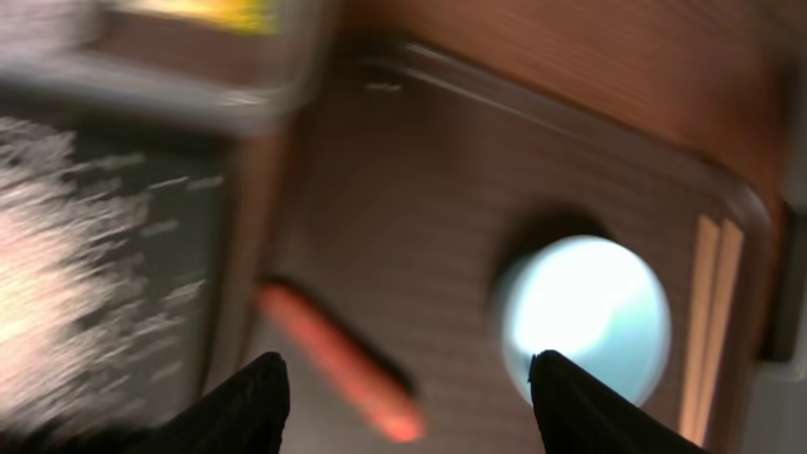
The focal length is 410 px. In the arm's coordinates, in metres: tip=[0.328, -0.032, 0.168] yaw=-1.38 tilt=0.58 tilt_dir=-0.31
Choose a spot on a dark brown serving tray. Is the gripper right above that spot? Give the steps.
Dark brown serving tray: pixel (441, 153)
Spot straight below the gripper: (323, 290)
Gap right in the image ≈ 0.080 m
Gap up in the image ≈ 0.093 m
Image right, in the arm's axes = (cos(yaw), sin(yaw)) = (cos(-1.38), sin(-1.38)) = (0.190, -0.982)
Image up, in the arm's axes = (-sin(yaw), cos(yaw)) = (0.982, 0.190)
Move = gap right × image right + gap up × image up = 0.080 × (0.190, -0.982) + 0.093 × (0.982, 0.190) = (0.107, -0.061) m
Goal = tip + move = (0.328, -0.032) + (0.107, -0.061) = (0.435, -0.093) m
Distance to move = √(0.107² + (-0.061)²) = 0.123 m
Lined up (within 0.02 m)? 0.123 ≥ 0.02, so no
